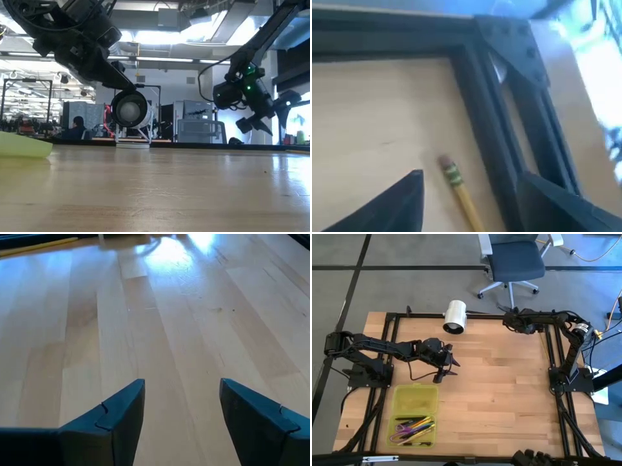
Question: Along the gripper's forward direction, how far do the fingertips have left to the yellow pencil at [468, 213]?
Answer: 5.0 centimetres

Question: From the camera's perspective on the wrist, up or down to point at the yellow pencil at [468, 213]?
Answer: down

